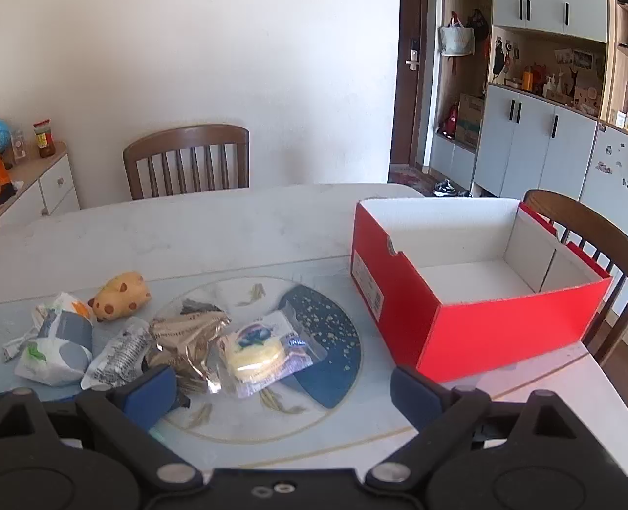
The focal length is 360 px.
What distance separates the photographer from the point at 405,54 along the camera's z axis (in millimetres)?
2781

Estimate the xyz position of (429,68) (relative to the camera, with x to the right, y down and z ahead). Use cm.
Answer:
(102.5, -163.4, 277.7)

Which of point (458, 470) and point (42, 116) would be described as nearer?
point (458, 470)

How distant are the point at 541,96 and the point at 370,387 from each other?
2.571 m

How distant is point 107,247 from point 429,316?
0.507m

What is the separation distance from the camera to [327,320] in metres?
0.418

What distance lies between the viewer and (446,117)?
2.897 meters

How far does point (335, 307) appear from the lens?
43.8 centimetres

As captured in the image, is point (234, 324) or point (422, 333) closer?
point (422, 333)

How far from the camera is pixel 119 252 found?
525 mm

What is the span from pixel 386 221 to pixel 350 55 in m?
1.050

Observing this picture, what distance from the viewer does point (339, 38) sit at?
3.898 ft

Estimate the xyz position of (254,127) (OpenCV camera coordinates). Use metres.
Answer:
(-0.215, -0.480, 1.292)

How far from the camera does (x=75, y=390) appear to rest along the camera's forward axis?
296mm

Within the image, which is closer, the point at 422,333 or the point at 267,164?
the point at 422,333

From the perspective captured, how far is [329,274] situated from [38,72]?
1.282m

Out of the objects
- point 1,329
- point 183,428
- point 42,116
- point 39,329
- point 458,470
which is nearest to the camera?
point 458,470

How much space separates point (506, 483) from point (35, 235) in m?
0.790

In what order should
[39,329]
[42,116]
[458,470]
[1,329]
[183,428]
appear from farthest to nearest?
[42,116]
[1,329]
[39,329]
[183,428]
[458,470]

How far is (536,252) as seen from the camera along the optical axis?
469mm

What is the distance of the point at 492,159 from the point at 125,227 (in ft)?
8.182

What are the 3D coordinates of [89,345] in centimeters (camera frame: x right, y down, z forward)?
(-24.6, 9.6, 33.7)

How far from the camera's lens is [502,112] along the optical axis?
2.162 meters
